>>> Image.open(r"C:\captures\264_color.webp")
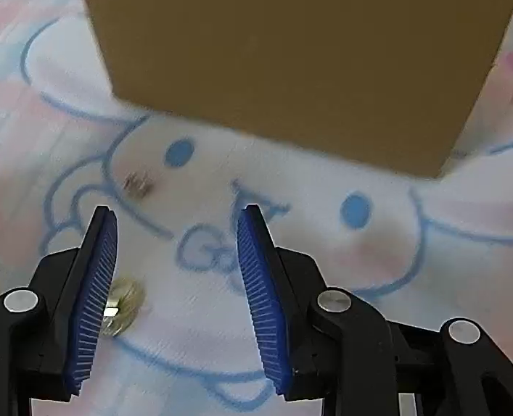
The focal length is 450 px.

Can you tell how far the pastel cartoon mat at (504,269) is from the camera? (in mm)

About 188 mm.

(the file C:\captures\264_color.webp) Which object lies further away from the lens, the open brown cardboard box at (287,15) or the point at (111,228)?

The open brown cardboard box at (287,15).

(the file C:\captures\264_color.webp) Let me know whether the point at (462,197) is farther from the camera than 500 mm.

No.

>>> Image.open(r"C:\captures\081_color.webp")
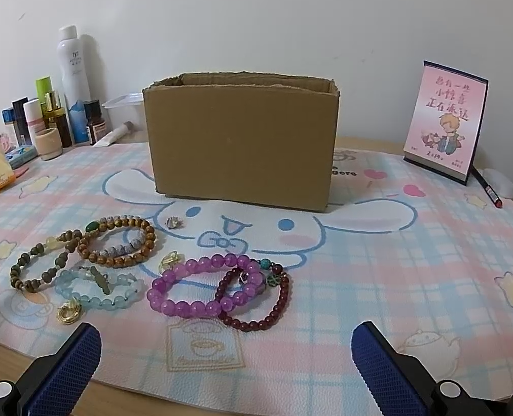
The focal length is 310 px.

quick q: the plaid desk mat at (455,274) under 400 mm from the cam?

Yes.

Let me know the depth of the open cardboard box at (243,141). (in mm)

About 273 mm.

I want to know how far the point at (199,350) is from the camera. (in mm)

About 165 mm.

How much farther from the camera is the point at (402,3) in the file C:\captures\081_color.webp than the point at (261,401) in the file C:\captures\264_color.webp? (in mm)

241 mm.

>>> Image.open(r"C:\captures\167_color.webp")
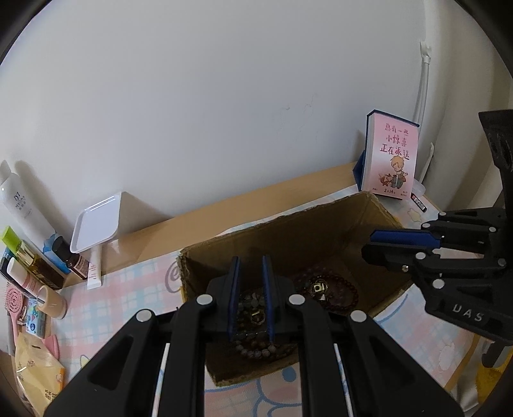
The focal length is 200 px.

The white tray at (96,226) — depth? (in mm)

About 212 mm.

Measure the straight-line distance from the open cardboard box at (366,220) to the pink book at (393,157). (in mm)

About 194 mm.

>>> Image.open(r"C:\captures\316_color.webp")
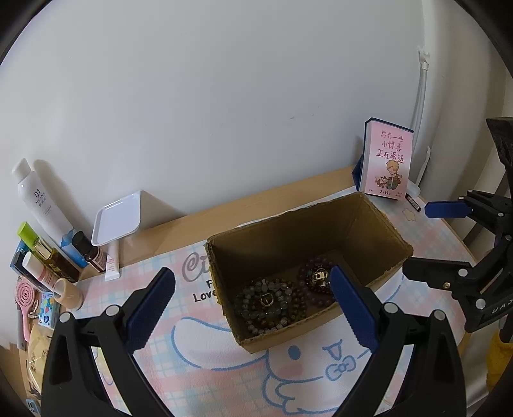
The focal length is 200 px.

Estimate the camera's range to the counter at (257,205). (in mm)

About 365 mm.

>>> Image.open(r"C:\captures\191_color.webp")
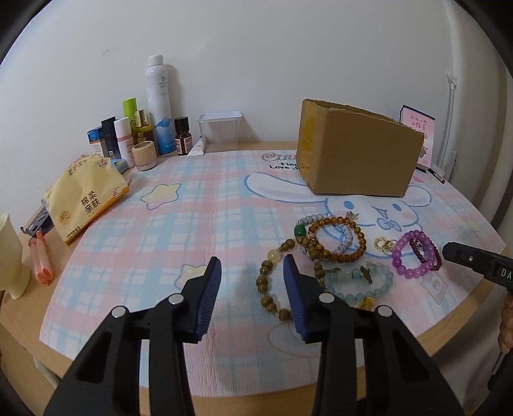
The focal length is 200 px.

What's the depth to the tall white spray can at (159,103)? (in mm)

About 341 mm.

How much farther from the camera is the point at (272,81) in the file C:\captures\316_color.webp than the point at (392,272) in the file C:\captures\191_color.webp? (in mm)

111 mm.

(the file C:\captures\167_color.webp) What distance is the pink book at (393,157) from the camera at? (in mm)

About 275 mm.

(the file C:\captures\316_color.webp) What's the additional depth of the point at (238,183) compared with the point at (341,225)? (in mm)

About 144 mm.

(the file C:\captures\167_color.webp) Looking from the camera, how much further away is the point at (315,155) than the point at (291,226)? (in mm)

About 220 mm.

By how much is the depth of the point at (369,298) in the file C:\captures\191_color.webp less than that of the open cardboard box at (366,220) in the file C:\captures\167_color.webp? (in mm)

48 mm.

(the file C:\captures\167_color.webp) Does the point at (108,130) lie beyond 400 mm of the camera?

No.

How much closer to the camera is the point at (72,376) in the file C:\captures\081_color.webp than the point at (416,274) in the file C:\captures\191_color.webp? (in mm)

71 mm.

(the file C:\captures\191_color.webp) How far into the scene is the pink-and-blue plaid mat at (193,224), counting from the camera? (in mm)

About 212 mm.

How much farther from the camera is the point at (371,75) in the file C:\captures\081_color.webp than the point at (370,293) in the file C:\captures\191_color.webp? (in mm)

338 mm.

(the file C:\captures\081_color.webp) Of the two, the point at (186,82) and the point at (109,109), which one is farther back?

The point at (109,109).

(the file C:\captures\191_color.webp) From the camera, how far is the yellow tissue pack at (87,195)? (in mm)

About 196 mm.

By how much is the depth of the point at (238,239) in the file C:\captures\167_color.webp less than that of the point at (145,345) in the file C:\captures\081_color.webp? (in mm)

22 mm.

